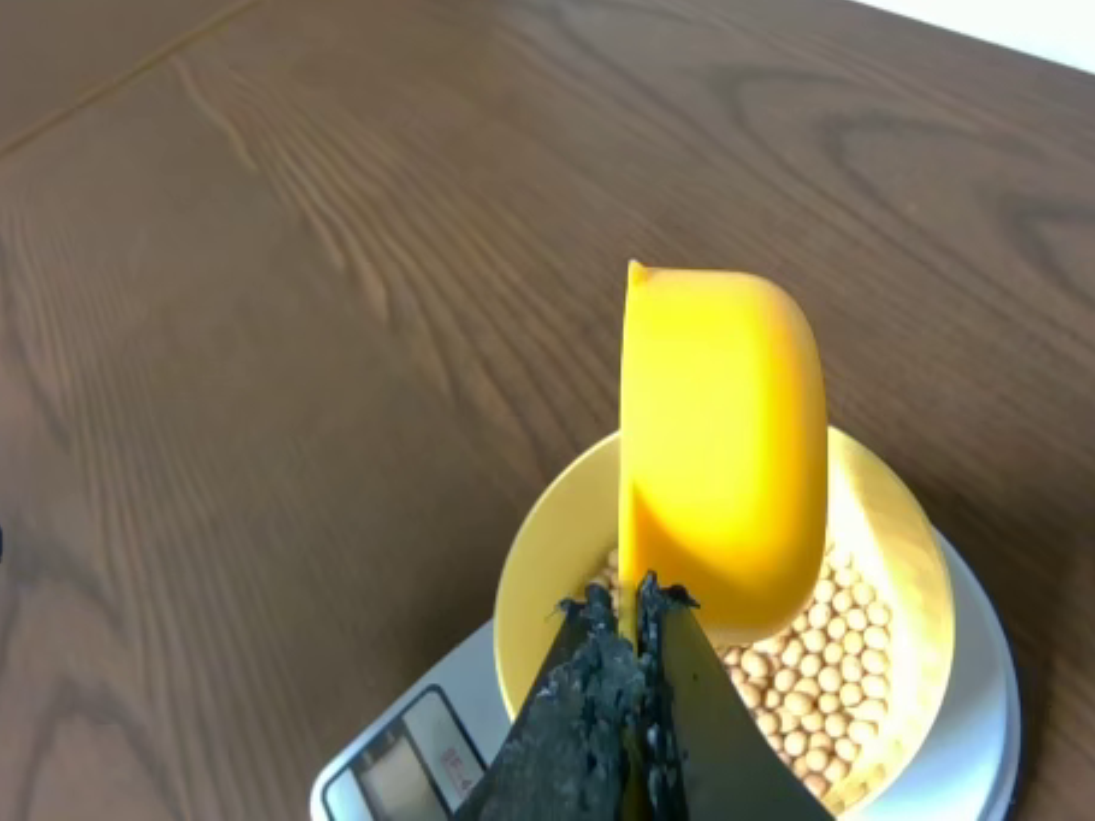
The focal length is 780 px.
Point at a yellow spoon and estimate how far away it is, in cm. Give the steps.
Position in the image: (723, 403)
Edges: (720, 641), (727, 273)
Size in the image = √((727 - 720)² + (641 - 273)²) = 368 px
Real size ≈ 5.6 cm
Depth = focal length × real size / size in the image = 780 × 5.6 / 368 = 11.9 cm
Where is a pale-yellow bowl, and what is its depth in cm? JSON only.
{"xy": [569, 535], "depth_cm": 24.0}
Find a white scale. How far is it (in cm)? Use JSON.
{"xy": [403, 776], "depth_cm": 26.1}
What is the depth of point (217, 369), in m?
0.44
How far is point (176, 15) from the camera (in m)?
0.72
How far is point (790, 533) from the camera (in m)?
0.11
